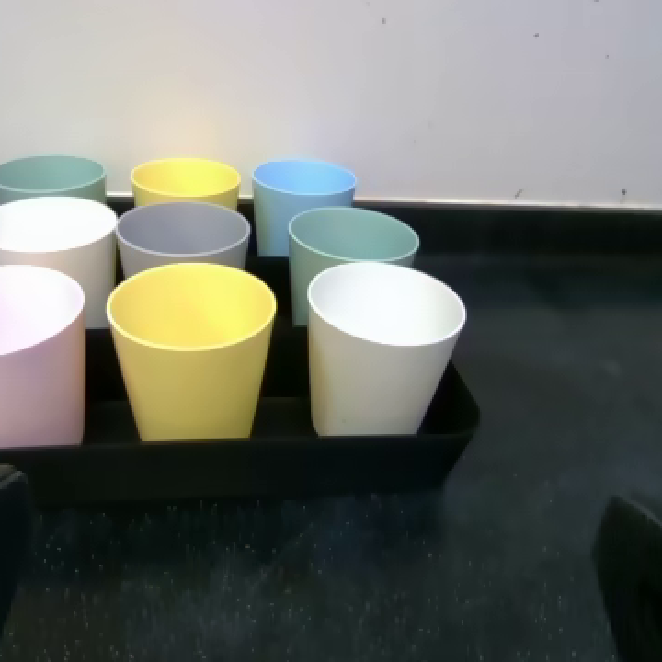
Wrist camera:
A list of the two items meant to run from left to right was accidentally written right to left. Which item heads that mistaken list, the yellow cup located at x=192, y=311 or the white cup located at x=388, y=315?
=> The white cup.
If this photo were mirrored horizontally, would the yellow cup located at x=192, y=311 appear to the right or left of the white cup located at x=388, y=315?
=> Right.
